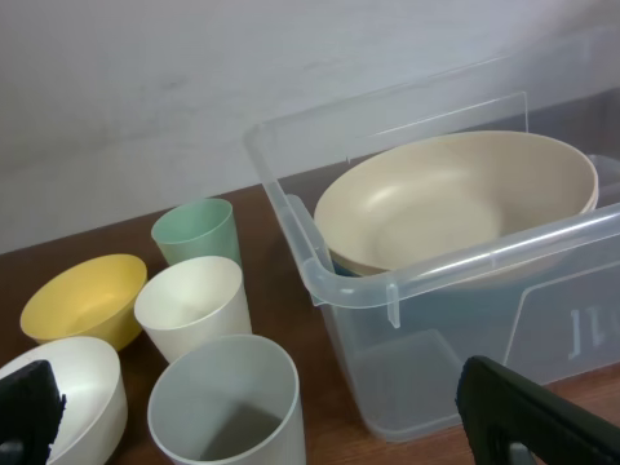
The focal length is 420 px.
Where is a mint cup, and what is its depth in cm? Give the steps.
Pixel: (208, 213)
Opposite edges: (151, 232), (235, 232)
Size in pixels = 235 - 151 = 84 px
Physical size ≈ 7.7 cm
Distance from the camera = focal length * physical size / size in pixels = 420 * 7.7 / 84 = 38.5 cm
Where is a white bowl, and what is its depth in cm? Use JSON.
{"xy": [83, 357], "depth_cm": 32.6}
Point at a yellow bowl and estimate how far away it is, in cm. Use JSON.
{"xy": [79, 305], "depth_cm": 43.0}
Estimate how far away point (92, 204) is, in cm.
61.0
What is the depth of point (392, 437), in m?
0.250
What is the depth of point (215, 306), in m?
0.322
